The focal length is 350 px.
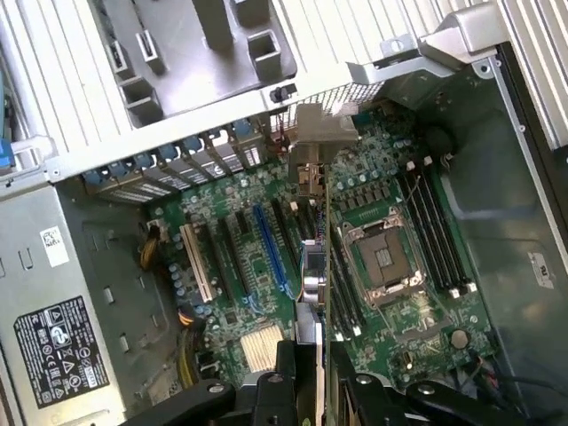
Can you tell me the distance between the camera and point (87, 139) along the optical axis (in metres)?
0.417

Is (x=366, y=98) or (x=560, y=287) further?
(x=366, y=98)

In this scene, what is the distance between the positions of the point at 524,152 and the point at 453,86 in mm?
82

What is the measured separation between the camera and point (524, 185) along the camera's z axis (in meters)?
0.257

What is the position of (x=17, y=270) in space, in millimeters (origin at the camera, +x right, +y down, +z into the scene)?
(-183, 37, 238)

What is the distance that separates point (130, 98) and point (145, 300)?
22.2cm

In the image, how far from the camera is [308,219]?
0.390 metres

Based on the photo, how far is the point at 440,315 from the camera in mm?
386

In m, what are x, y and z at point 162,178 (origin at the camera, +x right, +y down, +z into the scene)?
(-0.109, -0.035, 0.315)

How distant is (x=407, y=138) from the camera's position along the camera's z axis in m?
0.398

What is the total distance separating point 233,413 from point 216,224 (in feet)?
1.026

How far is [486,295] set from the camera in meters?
0.379

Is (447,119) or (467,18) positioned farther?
(447,119)

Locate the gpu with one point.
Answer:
(311, 271)

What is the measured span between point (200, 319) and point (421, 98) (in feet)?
0.956

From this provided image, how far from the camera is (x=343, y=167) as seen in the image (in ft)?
1.298

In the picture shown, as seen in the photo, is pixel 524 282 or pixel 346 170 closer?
pixel 524 282

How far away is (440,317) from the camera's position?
0.385 metres
